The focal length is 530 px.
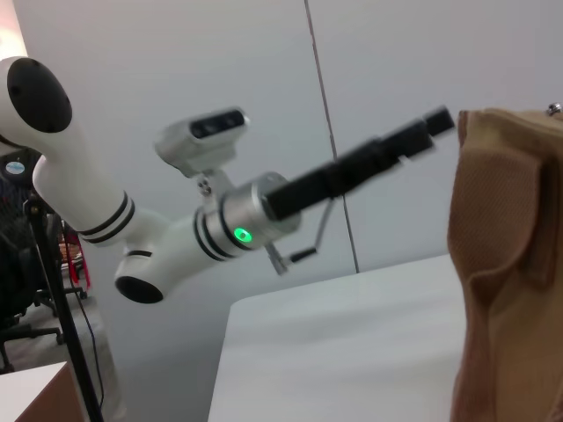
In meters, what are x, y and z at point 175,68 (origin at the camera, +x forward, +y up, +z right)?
(0.758, 0.204, -0.159)

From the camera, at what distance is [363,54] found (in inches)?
30.22

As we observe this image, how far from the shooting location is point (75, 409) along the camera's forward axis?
1.181 meters

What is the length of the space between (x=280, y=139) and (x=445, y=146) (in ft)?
0.807

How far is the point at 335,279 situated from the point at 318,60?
0.325 m

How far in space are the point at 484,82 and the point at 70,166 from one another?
0.583 metres

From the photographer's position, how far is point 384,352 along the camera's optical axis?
56.4 centimetres

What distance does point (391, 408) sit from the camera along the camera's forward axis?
46.8 cm

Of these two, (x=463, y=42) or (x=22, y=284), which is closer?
(x=463, y=42)

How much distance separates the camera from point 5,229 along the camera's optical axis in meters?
2.550

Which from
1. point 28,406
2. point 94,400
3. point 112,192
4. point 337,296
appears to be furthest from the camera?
point 94,400

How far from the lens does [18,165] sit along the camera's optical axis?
1417mm

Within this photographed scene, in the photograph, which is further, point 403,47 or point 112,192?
point 403,47

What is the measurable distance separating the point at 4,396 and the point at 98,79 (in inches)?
27.26

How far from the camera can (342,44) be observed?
764mm

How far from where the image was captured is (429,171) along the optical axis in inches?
31.52

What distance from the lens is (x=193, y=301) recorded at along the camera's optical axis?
2.682 feet

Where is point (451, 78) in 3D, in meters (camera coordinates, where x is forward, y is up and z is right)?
(0.778, 0.194, 0.238)

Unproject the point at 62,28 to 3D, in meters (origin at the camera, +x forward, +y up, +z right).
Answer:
(0.743, 0.254, -0.311)

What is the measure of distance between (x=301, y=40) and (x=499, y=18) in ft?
0.928

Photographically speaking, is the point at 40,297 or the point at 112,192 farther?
the point at 40,297

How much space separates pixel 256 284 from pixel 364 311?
206 mm

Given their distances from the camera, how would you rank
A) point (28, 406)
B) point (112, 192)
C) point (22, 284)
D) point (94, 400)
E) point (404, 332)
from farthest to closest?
point (22, 284)
point (94, 400)
point (28, 406)
point (404, 332)
point (112, 192)
